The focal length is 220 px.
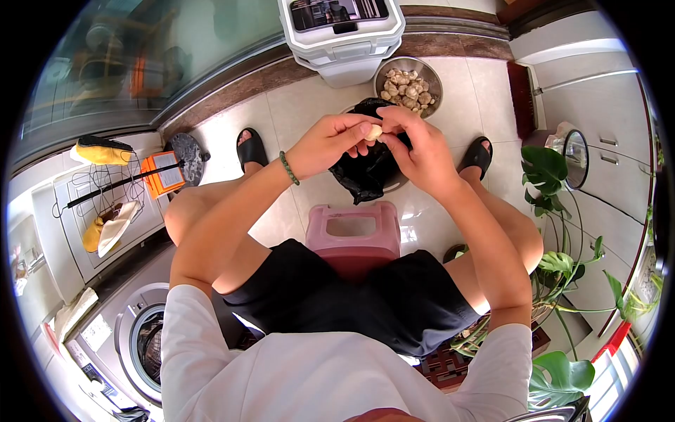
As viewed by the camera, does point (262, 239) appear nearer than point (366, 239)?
No

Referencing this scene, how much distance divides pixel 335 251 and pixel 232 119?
0.661m

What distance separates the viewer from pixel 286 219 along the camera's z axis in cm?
86.6

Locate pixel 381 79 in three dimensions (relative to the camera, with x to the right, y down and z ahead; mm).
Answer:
(147, -494, 639)

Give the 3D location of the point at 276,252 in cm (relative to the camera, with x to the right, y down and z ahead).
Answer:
(-14.7, 7.7, 48.1)

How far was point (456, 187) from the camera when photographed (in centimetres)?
25.4

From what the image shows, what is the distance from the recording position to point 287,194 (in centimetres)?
82.8

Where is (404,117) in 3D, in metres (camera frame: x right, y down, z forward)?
(0.066, -0.105, 0.199)

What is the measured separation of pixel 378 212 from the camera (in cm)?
73.7

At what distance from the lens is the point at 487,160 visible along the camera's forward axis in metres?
0.662

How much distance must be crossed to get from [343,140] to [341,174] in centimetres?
24.7

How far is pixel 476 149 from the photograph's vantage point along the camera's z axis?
0.657 meters

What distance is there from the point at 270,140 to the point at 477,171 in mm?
771

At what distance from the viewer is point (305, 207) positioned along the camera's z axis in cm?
84.4

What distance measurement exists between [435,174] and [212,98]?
90.0 cm

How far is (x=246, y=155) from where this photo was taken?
0.711 m

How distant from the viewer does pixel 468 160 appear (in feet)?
2.237

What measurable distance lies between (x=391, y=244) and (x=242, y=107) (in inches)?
29.32

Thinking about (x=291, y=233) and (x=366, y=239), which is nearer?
(x=366, y=239)

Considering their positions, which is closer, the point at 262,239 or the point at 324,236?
the point at 324,236

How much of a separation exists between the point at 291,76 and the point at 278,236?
653 mm
